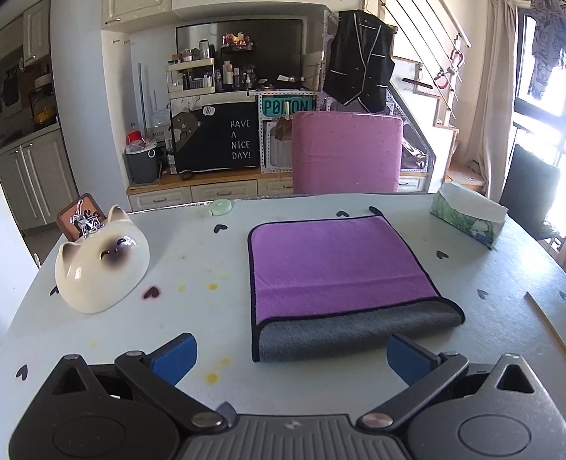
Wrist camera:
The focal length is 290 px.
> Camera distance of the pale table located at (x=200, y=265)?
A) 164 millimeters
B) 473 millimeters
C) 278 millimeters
B) 473 millimeters
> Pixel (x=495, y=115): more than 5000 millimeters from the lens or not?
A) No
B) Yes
A) No
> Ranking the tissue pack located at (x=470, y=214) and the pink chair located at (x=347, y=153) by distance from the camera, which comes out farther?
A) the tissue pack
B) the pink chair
B) the pink chair
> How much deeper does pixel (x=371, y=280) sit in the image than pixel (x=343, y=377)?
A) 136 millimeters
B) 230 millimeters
A) 136 millimeters
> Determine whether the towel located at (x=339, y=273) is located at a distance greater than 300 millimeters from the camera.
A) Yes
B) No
A) Yes
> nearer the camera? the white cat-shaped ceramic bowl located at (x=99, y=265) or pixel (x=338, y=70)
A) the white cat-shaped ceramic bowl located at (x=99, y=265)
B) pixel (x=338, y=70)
A) the white cat-shaped ceramic bowl located at (x=99, y=265)
